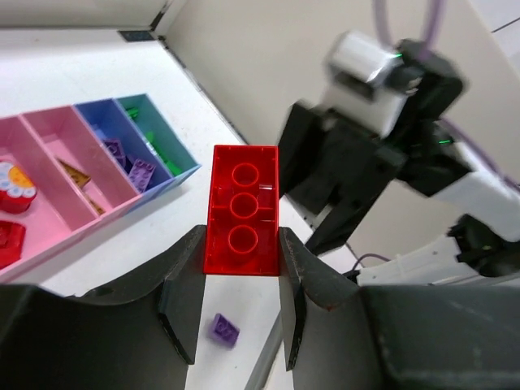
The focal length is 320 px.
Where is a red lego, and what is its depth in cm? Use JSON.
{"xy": [242, 213], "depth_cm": 14.7}
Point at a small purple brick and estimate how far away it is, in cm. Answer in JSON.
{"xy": [224, 332], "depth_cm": 51.0}
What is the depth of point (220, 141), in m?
0.793
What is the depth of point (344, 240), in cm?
28.6
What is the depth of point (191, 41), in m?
0.885
